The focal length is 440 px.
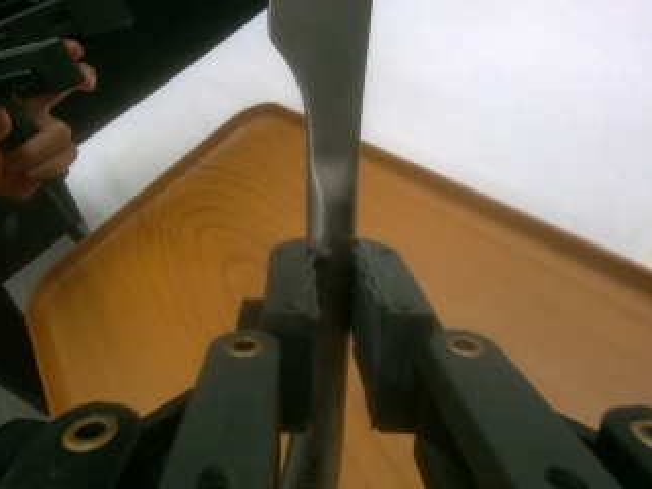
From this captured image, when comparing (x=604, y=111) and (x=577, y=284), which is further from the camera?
(x=604, y=111)

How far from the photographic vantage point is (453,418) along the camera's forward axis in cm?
5.9

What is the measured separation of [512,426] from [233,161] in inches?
13.25

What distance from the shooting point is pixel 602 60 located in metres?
0.302

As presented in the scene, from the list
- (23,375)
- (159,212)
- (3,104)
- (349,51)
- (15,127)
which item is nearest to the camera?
(349,51)

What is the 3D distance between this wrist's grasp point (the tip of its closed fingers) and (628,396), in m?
0.146

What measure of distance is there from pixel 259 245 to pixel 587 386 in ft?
0.635

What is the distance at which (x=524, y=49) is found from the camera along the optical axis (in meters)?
0.333

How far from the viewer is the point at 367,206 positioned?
11.27 inches

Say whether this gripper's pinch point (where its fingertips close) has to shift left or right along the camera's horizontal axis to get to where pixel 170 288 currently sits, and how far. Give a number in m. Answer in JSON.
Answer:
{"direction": "left", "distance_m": 0.107}

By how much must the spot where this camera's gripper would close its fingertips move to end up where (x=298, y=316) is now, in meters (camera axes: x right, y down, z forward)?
(-0.004, 0.005, -0.045)

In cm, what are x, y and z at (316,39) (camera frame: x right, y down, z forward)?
(-0.2, -3.4, 7.3)

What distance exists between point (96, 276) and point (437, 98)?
291 mm

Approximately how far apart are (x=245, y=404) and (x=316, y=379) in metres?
0.037

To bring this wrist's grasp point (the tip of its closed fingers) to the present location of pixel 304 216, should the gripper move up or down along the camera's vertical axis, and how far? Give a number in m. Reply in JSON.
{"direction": "up", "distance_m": 0.025}

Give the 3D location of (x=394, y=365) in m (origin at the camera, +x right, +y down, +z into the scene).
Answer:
(0.011, 0.020, 0.074)

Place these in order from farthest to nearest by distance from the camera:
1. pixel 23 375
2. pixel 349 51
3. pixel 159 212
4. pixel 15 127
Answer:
1. pixel 23 375
2. pixel 159 212
3. pixel 15 127
4. pixel 349 51

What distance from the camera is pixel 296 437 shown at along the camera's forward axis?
96 mm

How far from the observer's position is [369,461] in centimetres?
19.5

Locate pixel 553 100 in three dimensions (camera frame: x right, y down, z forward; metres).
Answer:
(0.145, -0.092, 0.295)

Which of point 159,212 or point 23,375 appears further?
point 23,375

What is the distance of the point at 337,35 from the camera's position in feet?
0.241

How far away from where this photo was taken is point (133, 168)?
419mm

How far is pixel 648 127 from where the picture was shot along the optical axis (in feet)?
0.850

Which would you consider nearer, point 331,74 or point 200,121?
point 331,74

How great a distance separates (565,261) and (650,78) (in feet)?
0.476
